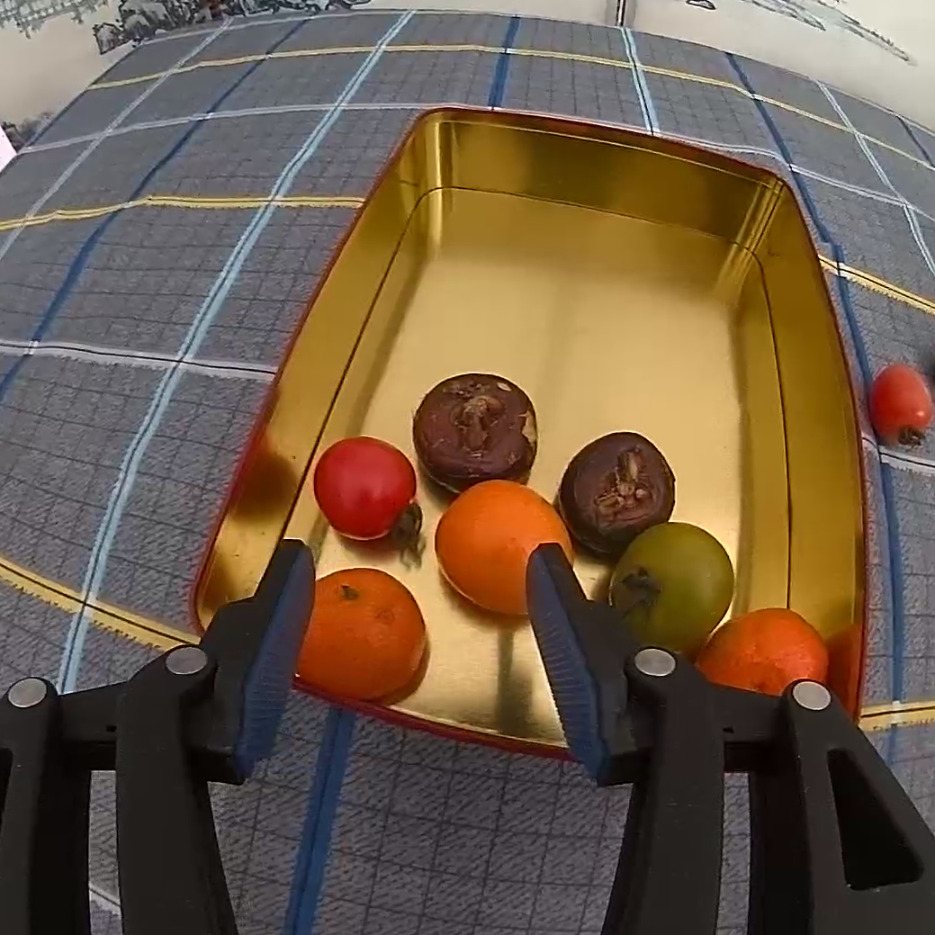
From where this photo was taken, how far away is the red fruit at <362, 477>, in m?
Approx. 0.160 m.
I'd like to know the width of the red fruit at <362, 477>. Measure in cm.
Approx. 3.0 cm.
